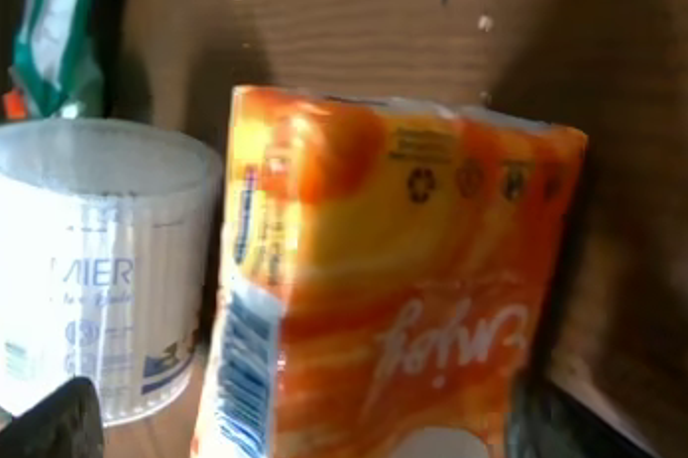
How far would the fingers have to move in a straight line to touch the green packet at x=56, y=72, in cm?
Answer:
29.1 cm.
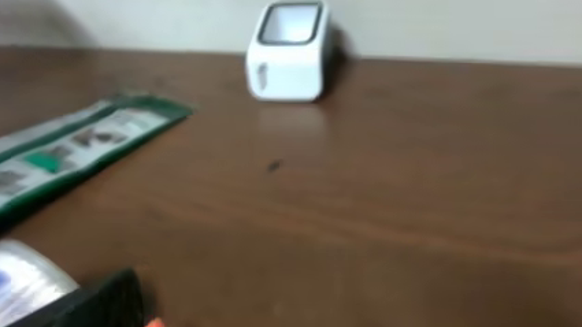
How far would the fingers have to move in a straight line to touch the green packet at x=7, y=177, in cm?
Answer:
42.8 cm.
